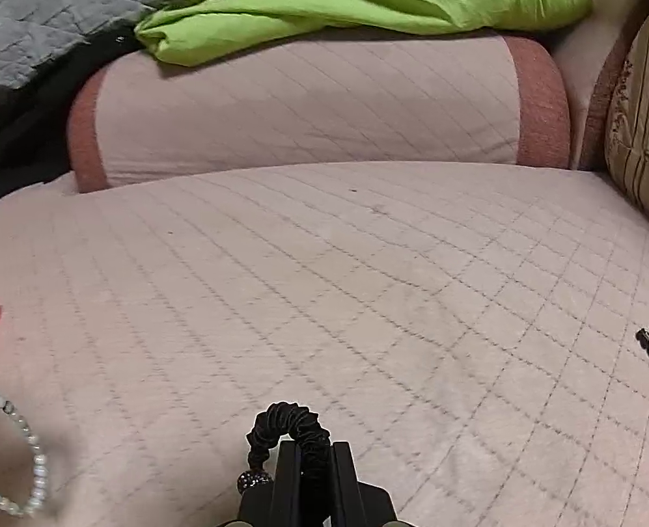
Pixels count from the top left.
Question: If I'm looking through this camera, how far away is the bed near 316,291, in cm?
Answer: 29.1 centimeters

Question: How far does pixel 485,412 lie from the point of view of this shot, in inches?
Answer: 7.6 inches

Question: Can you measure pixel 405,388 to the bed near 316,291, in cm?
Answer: 10.6 centimeters

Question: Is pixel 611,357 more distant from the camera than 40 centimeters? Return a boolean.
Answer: false

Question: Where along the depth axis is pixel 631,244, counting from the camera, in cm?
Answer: 33.6 centimeters

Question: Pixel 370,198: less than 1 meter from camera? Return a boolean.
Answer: true

